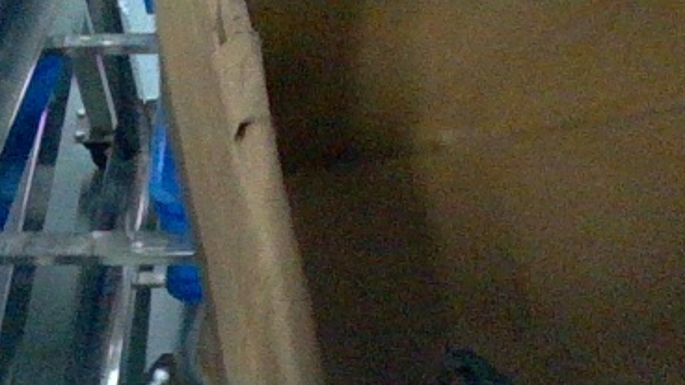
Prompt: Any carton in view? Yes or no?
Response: Yes

